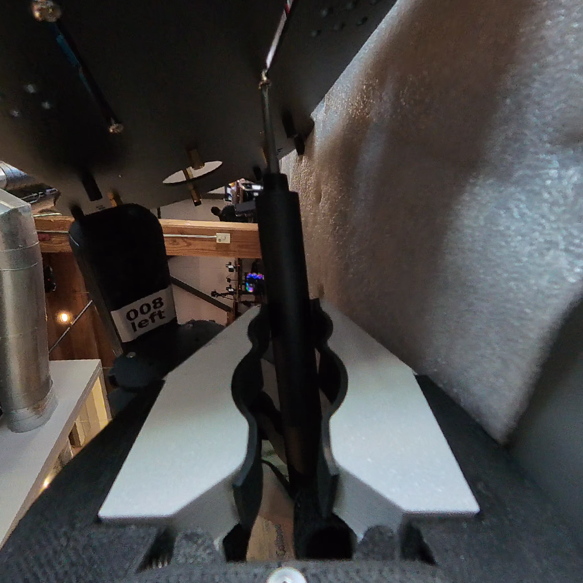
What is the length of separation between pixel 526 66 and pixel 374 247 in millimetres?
69

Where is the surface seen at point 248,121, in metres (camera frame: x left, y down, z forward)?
(0.020, -0.076, 0.180)

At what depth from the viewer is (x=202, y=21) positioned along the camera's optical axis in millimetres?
97

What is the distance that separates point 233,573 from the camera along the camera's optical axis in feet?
0.155

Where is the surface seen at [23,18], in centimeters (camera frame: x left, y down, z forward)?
(5.1, -5.0, 7.7)

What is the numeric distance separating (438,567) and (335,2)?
0.439ft

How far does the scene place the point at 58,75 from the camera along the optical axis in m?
0.096

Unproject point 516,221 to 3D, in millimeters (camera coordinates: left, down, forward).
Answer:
(-43, -13, 71)

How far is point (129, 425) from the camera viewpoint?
0.078 metres

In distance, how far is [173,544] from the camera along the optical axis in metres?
0.058

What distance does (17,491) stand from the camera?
231.2 cm

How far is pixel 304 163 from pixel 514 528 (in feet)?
0.757

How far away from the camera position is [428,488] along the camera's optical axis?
0.208ft

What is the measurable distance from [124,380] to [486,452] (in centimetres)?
19.0

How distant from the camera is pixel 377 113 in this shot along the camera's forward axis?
0.136m

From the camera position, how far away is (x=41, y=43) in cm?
8.4

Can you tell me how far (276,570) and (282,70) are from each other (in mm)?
148
